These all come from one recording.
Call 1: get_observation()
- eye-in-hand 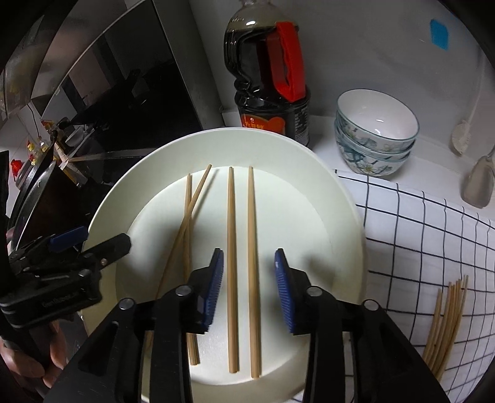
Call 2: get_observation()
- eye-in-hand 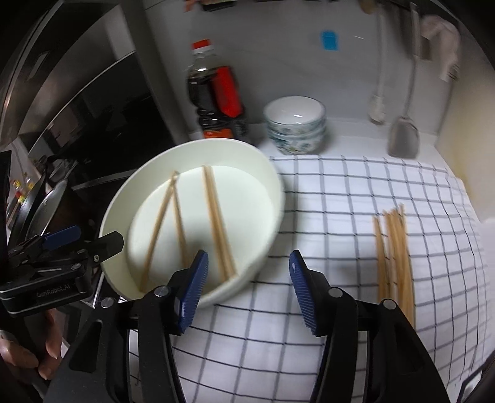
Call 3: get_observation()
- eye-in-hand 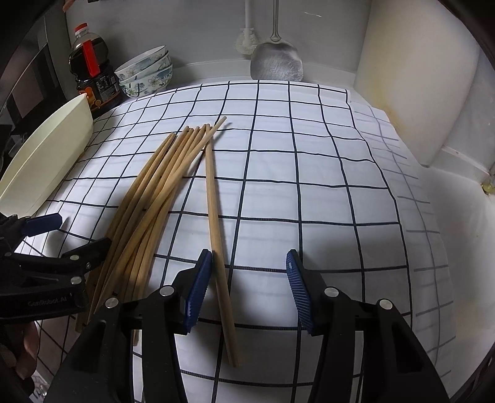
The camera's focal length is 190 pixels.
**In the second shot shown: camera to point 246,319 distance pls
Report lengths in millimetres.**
211

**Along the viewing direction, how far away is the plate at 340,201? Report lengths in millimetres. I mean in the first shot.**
144

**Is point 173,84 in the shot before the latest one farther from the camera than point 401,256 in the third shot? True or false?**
true

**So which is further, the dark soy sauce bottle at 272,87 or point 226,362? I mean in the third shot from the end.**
dark soy sauce bottle at 272,87

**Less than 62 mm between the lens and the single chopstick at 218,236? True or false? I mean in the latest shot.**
false

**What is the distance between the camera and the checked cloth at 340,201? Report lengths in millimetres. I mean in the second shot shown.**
289

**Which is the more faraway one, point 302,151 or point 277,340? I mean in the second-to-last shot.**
point 302,151

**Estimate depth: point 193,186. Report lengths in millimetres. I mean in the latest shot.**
163

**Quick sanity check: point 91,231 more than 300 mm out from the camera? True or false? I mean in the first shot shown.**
false

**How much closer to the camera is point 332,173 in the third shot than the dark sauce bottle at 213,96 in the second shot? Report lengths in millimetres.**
122

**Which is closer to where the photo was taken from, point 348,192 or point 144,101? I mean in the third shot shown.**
point 348,192

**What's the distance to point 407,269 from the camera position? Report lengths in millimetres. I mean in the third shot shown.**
110

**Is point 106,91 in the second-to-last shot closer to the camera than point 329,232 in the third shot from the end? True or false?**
false

